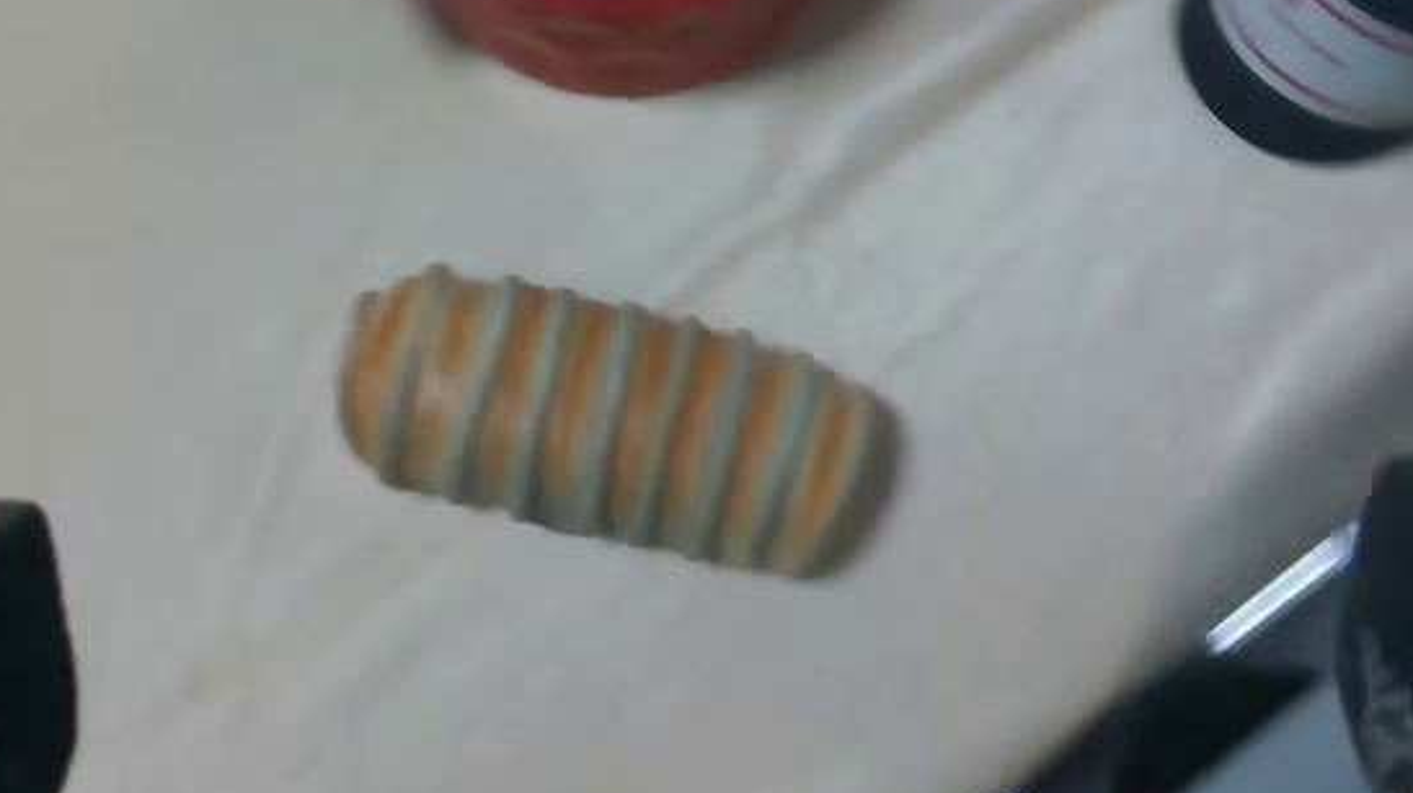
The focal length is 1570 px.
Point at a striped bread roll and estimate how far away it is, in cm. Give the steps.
Pixel: (579, 414)
Edge pixels: (348, 364), (858, 475)
Apparent size = sqrt((858 - 348)**2 + (475 - 364)**2) = 522 px
Actual size ~ 13.7 cm
Distance from the camera = focal length * actual size / apparent size = 1570 * 13.7 / 522 = 41.2 cm
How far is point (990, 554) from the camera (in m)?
0.437
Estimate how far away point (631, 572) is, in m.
0.435
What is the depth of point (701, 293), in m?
0.462
